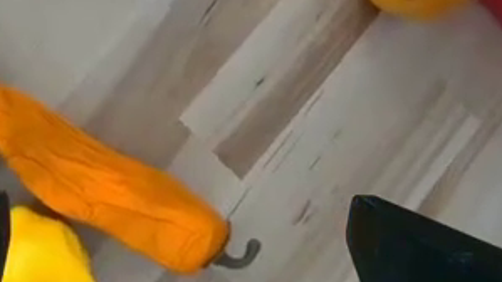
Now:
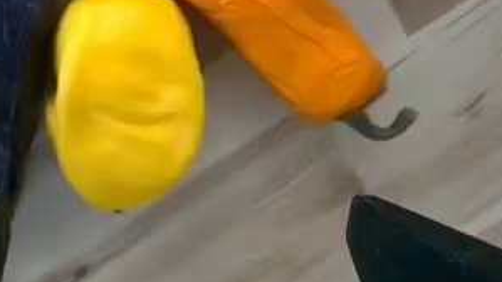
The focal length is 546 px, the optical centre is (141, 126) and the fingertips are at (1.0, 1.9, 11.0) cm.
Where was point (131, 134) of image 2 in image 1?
out of view
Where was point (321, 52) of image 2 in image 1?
[175, 228]
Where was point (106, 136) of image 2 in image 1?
out of view
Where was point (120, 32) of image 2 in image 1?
[25, 267]
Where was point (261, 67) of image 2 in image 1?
[135, 247]
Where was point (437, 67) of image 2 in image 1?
[268, 195]
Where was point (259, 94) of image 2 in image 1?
[141, 262]
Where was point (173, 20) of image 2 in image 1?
[62, 241]
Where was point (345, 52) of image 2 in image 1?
[192, 223]
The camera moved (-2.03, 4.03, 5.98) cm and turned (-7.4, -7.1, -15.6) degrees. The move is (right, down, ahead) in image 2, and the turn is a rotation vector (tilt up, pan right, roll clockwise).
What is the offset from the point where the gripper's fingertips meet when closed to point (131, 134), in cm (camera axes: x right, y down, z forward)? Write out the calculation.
In image 1: out of view, so can't triangulate
Depth by eye: about 14.8 cm
Right of the camera = (x - centre x) * depth / focal length = (131 - 141) * 14.8 / 546 = -0.3 cm
Down from the camera = (y - centre y) * depth / focal length = (134 - 126) * 14.8 / 546 = 0.2 cm
From the fingertips = (right, down, depth) - fingertips = (-0.3, 0.2, 14.8) - (1.0, 1.9, 11.0) = (-1.3, -1.7, 3.8) cm
If I closed now, would that point be between the fingertips? no
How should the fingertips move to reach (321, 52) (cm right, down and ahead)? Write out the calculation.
In image 1: (175, 228)
Lens distortion: small
Corrected for the turn = (175, 228) rotated by (7.4, 7.1, 15.6) degrees = (223, 172)
Parallax in y = 172 - 52 = 120 px
Pixels from centre = 172 - 126 = 46 px
Depth = (focal length * move down - pixels from centre * move ahead) / parallax = (546 * 4.03 - 46 * 5.98) / 120 = (2200.38 - 275.08) / 120 = 1925.3 / 120 = 16.0 cm
Right of the camera = (x - centre x) * depth / focal length = (321 - 141) * 16.0 / 546 = 5.3 cm
Down from the camera = (y - centre y) * depth / focal length = (52 - 126) * 16.0 / 546 = -2.2 cm
From the fingertips = (right, down, depth) - fingertips = (5.3, -2.2, 16.0) - (1.0, 1.9, 11.0) = (4.3, -4.1, 5.0) cm
If I closed now, would that point be between the fingertips? no
